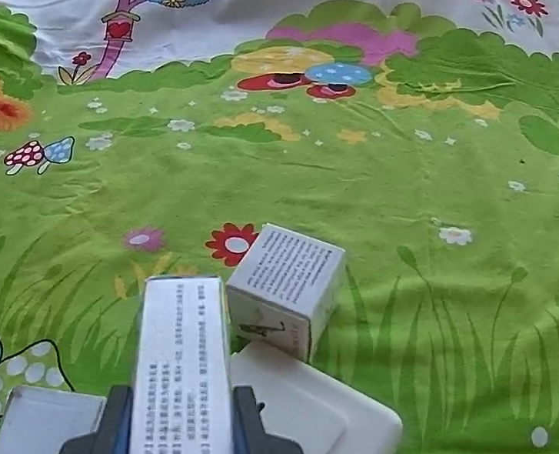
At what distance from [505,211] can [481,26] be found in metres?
0.24

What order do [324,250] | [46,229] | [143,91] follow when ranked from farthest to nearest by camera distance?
[143,91] > [46,229] > [324,250]

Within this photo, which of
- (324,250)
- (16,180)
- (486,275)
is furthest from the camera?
(16,180)

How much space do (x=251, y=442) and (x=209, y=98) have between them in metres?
0.32

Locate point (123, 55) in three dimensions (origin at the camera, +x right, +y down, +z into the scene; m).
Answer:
(-0.147, -0.173, 0.430)

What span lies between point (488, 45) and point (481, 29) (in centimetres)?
2.2

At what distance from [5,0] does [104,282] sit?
0.39m

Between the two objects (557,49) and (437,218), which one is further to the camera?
(557,49)

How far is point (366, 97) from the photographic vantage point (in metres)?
0.36

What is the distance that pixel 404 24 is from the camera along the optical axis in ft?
1.41

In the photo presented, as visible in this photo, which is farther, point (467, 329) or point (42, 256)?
point (42, 256)

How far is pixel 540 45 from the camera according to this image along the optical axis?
40.8 centimetres

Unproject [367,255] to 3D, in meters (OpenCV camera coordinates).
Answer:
(0.049, 0.015, 0.258)

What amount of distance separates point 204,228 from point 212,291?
0.468 feet

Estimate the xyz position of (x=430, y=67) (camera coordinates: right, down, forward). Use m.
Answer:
(0.138, -0.142, 0.392)

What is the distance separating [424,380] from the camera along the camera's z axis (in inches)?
8.21

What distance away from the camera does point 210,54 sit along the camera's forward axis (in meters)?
0.42

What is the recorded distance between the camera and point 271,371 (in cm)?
19.5

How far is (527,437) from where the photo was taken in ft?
0.61

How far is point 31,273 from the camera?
25.2 cm

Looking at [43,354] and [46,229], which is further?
[46,229]

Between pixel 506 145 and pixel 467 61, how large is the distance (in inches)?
4.41

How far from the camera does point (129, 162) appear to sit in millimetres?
316
